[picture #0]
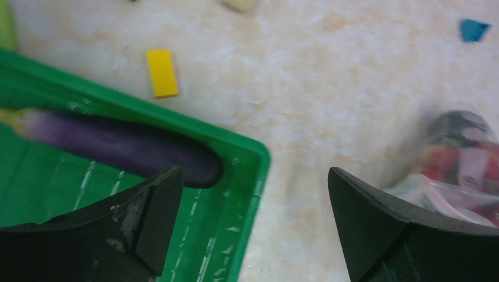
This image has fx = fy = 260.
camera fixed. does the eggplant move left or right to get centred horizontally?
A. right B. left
A
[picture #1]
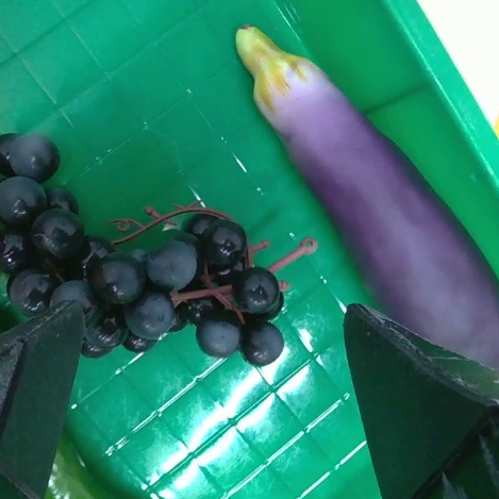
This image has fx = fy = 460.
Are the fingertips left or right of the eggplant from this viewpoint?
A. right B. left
B
